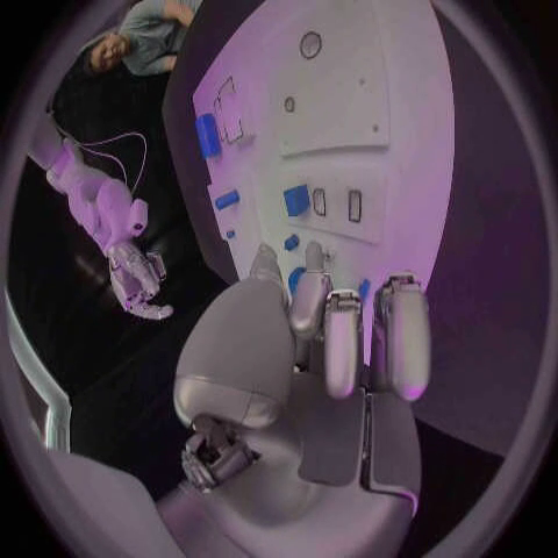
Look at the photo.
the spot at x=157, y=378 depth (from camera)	25 inches
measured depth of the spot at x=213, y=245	17 inches
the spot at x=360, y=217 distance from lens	5 inches
